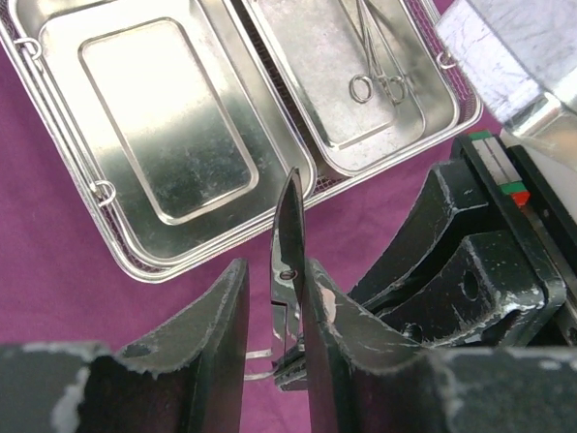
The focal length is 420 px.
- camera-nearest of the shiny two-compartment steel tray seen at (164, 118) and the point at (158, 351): point at (158, 351)
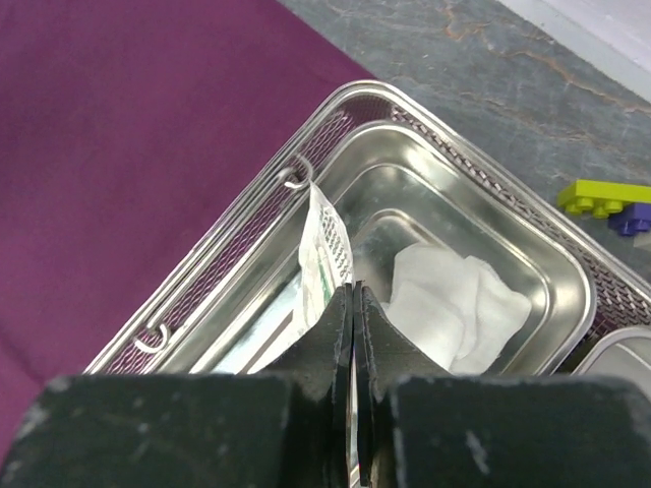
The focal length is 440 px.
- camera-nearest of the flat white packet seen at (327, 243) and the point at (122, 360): flat white packet seen at (327, 243)
